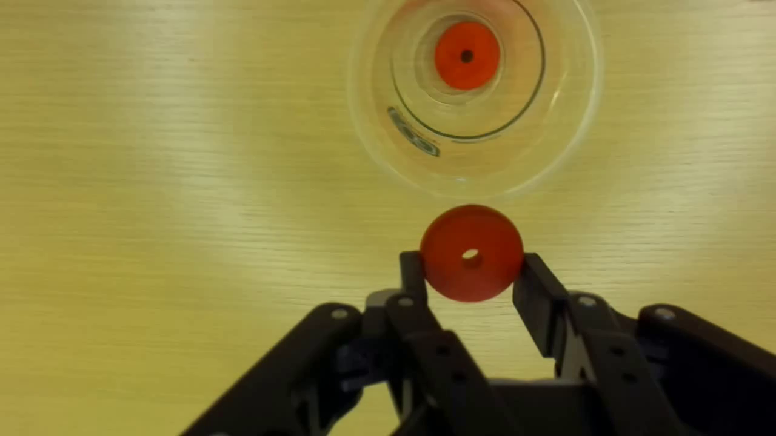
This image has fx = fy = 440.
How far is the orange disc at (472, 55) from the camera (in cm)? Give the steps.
Physical size ≈ 3.7 cm
Endpoints: (435, 55), (499, 55)
Apparent size = 499 - 435 = 64 px
Depth = focal length · physical size / apparent size = 440 · 3.7 / 64 = 25.4 cm
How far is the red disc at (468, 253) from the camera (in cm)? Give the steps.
Physical size ≈ 3.5 cm
Endpoints: (423, 263), (522, 243)
Apparent size = √((522 - 423)² + (263 - 243)²) = 101 px
Depth = focal length · physical size / apparent size = 440 · 3.5 / 101 = 15.2 cm
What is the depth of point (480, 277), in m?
0.159
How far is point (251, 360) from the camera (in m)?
0.373
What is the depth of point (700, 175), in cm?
28.4
